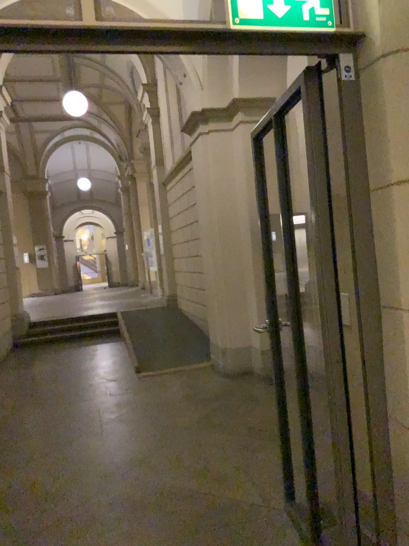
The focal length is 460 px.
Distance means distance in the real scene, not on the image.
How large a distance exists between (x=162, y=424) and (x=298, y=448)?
6.40 feet

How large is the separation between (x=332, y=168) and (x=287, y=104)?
40 centimetres

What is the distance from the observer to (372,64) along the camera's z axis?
148 cm

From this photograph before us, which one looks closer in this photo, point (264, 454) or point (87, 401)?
point (264, 454)

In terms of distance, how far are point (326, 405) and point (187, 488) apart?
1360 mm

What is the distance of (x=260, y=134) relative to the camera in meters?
2.10

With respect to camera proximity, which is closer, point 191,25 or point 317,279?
point 191,25

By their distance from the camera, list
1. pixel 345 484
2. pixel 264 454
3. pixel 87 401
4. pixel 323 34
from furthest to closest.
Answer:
pixel 87 401
pixel 264 454
pixel 345 484
pixel 323 34

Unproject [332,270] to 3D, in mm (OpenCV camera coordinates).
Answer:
(480, 14, 1696)

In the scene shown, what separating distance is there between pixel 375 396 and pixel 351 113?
0.99 meters

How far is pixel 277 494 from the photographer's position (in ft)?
8.67

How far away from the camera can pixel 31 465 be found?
3365mm

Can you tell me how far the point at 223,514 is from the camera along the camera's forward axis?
99.2 inches

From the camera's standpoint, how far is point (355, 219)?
1593mm

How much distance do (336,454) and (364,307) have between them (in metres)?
0.60

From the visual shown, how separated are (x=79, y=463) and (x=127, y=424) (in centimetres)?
72

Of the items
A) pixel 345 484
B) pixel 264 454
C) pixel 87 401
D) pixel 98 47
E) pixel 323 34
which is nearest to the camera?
pixel 98 47

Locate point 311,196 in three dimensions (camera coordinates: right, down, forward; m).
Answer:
(0.41, -0.27, 1.74)

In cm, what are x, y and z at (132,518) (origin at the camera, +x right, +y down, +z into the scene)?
(-40, 141, 256)

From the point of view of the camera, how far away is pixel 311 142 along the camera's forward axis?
5.53 ft

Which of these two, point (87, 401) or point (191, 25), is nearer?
point (191, 25)

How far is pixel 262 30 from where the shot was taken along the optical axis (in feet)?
4.74

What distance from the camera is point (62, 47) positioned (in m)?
1.36
